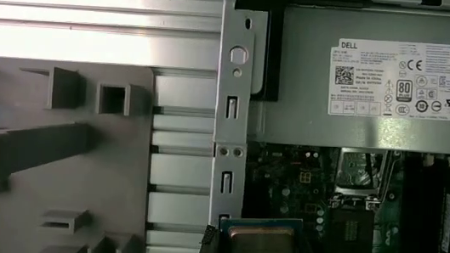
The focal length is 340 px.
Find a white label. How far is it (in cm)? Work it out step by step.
Location: (379, 78)
Edge pixels: (396, 117), (400, 43)
Span in the image = √((400 − 396)² + (117 − 43)²) = 74 px
Real span ≈ 4.1 cm
Depth = focal length × real span ÷ span in the image = 340 × 4.1 ÷ 74 = 18.8 cm
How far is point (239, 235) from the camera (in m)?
0.148
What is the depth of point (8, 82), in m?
0.335
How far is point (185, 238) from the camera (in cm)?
34.2
